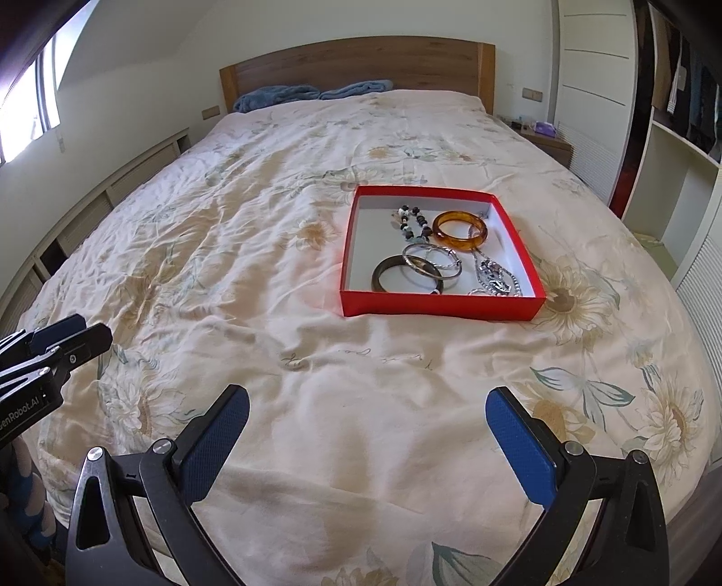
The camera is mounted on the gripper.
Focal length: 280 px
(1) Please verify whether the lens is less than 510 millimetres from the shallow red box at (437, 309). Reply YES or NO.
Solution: YES.
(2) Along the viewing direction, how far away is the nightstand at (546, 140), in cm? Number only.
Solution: 122.7
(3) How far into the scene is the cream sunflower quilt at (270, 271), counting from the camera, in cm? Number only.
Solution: 33.5
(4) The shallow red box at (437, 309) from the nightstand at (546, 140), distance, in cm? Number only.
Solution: 176.6
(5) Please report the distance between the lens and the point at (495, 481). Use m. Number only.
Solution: 0.149
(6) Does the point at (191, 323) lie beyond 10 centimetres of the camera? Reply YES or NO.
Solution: YES.
